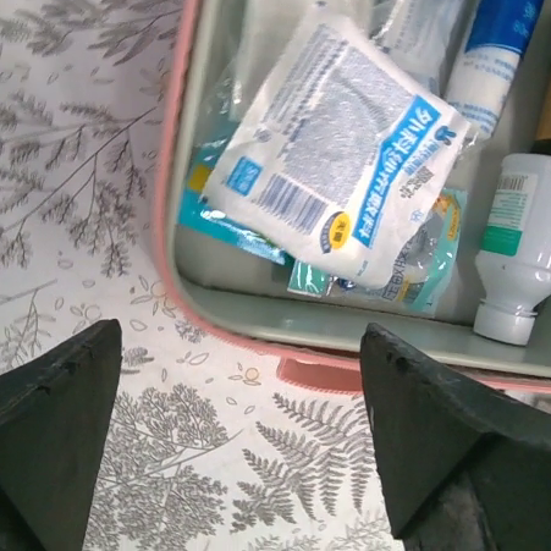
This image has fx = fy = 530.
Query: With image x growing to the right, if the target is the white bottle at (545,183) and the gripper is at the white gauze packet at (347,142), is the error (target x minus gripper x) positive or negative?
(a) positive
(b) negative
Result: (a)
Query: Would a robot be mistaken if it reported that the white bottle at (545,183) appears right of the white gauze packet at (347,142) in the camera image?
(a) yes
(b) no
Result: (b)
